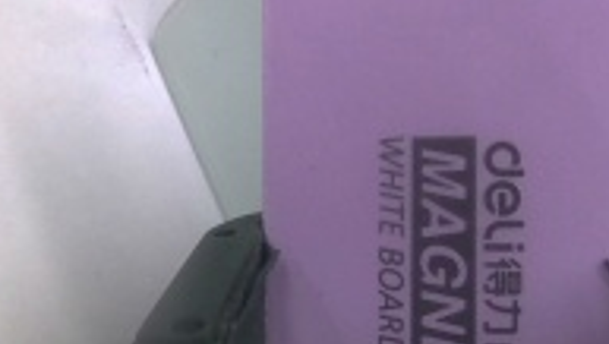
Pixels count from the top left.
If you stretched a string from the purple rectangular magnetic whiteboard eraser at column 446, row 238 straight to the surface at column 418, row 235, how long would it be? 0.3 cm
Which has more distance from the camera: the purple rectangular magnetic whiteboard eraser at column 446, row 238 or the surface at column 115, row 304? The surface at column 115, row 304
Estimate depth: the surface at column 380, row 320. 7.7 cm
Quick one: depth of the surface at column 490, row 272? 7.5 cm
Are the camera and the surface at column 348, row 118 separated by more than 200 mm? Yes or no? No
